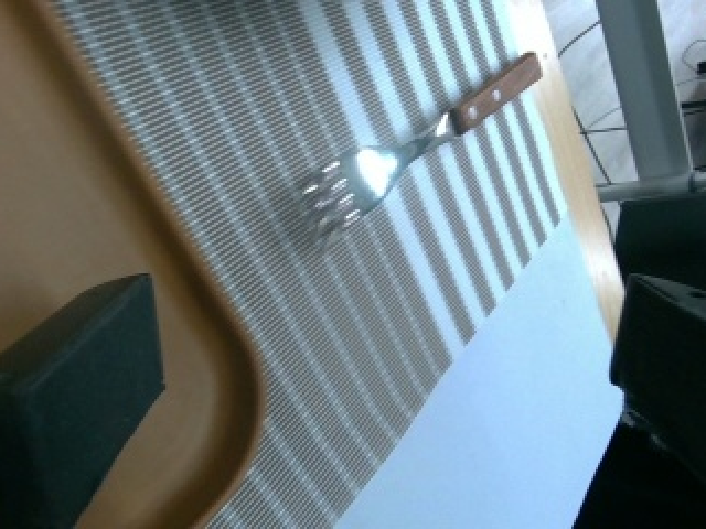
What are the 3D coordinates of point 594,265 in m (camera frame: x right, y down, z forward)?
(0.177, 0.001, 0.355)

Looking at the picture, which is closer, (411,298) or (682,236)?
(411,298)

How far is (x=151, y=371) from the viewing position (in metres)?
0.086

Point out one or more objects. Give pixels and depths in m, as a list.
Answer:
- fork (393, 166): 0.192 m

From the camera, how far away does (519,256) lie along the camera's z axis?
268 millimetres

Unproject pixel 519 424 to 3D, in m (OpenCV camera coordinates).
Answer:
(0.091, 0.088, 0.265)

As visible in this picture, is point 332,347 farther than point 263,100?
Yes

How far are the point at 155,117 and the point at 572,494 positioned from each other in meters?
0.325

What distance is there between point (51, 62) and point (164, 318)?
66mm

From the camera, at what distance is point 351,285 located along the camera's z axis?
0.179 m

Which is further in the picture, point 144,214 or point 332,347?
point 332,347

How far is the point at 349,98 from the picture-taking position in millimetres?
178

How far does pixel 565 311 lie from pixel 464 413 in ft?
0.403

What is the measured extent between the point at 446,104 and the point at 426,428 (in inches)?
5.73

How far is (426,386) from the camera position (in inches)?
8.28

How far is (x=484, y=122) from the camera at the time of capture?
0.791ft

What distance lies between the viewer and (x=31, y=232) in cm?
10.6

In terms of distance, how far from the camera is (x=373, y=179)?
0.603 feet
